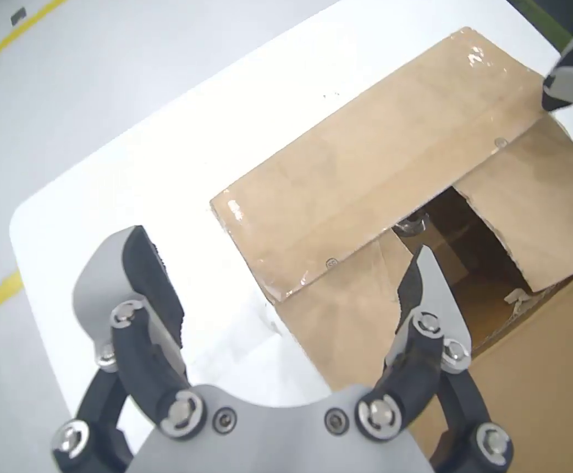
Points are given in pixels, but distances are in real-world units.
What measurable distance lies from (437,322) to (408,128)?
19.6 cm

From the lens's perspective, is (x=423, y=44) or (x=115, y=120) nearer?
(x=423, y=44)

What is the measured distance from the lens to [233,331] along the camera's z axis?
1.255ft

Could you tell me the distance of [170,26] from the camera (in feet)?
4.038

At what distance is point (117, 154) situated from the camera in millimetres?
446

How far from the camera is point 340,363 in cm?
20.7

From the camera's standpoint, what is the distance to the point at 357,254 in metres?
0.212

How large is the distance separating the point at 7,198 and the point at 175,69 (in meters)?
1.035

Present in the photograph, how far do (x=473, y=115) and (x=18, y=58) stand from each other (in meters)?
2.204

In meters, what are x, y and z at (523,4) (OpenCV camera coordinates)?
(0.599, -0.585, 0.587)

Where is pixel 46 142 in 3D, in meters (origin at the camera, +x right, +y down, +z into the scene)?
(-1.179, -0.463, 1.199)

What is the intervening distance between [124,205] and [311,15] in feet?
4.167

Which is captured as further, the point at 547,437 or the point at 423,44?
the point at 423,44

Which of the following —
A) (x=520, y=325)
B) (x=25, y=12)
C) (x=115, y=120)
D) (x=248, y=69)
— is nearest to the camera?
(x=520, y=325)

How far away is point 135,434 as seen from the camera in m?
0.372

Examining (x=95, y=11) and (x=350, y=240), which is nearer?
(x=350, y=240)

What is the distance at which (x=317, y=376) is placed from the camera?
36.1 centimetres

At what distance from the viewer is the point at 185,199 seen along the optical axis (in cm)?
42.0

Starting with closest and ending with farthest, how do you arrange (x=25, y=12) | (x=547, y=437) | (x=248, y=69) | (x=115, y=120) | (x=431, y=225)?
1. (x=547, y=437)
2. (x=431, y=225)
3. (x=248, y=69)
4. (x=115, y=120)
5. (x=25, y=12)

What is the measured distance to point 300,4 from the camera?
1.176 metres

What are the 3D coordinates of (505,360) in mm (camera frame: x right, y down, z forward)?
(165, 94, 192)

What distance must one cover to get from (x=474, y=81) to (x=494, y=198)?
10.9 centimetres

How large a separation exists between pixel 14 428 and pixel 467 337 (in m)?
1.714
